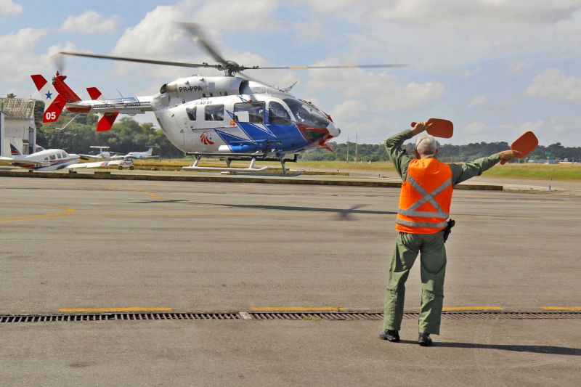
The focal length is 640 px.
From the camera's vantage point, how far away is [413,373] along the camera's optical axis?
509 centimetres

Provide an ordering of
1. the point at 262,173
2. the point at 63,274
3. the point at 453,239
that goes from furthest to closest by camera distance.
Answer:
the point at 262,173
the point at 453,239
the point at 63,274

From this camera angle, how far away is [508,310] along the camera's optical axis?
732 centimetres

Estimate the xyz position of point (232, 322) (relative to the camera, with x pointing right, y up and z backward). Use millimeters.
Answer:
(-584, -1308, -6469)

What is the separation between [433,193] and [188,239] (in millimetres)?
6871

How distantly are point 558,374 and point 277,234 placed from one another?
8.56 metres

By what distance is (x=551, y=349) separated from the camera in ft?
19.2

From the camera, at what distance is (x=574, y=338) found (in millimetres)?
6215

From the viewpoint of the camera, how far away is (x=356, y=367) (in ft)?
17.0

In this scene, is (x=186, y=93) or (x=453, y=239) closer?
(x=453, y=239)

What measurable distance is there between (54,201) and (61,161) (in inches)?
1128

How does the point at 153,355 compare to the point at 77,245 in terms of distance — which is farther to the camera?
the point at 77,245

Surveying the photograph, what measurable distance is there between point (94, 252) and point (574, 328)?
23.5ft

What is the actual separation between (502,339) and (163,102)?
21.8m

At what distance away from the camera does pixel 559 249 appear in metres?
12.2

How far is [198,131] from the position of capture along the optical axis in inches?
993

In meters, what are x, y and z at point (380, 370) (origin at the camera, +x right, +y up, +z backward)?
(0.72, -1.42, -5.13)

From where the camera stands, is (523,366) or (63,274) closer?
(523,366)

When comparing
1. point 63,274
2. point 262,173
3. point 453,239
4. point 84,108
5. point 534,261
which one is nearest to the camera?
point 63,274

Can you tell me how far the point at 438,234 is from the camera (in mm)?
6164

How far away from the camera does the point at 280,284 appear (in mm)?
8320

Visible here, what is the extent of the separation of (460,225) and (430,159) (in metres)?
10.8

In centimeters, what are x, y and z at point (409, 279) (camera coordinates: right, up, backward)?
(170, -122, -912)
